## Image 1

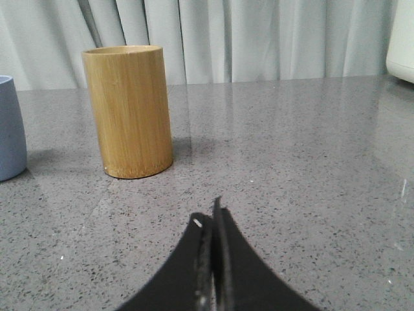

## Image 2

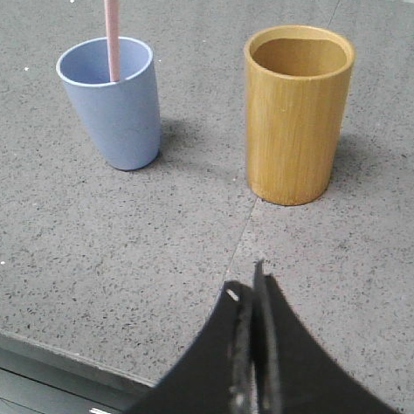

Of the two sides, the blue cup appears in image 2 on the left.
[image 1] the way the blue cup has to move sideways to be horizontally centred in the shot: right.
